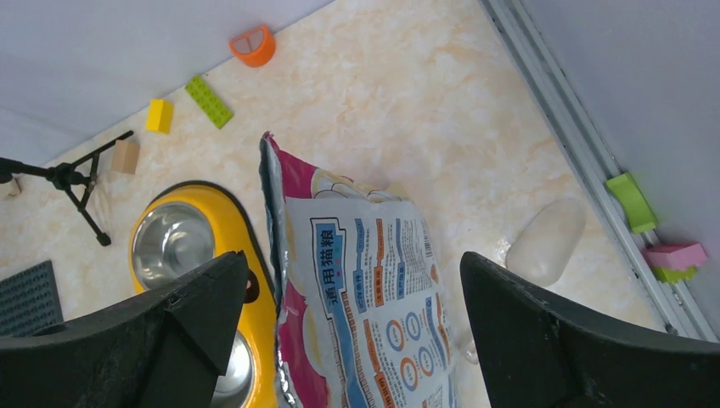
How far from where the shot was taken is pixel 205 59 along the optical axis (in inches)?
22.44

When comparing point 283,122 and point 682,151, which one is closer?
point 682,151

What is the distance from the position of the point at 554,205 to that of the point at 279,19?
47.2 centimetres

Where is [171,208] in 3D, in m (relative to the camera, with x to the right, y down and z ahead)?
(-0.275, 0.003, 0.534)

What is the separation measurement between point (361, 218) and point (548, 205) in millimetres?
300

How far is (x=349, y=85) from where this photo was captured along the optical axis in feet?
1.762

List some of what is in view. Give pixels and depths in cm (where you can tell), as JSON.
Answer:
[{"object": "clear scoop", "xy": [548, 241]}, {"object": "pet food bag", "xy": [366, 288], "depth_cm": 27.8}]

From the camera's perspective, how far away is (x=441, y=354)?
0.345m

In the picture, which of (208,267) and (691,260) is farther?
(691,260)

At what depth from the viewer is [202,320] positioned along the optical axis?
0.106m

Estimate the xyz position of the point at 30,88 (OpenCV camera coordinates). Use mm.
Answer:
(-452, -161, 497)

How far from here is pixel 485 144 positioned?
0.487m

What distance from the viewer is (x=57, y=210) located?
628 millimetres

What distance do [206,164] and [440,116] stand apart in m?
0.362

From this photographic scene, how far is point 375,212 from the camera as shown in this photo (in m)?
0.296

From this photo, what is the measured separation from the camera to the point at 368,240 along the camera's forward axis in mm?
281

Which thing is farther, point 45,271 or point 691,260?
point 45,271

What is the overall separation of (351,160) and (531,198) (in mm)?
243
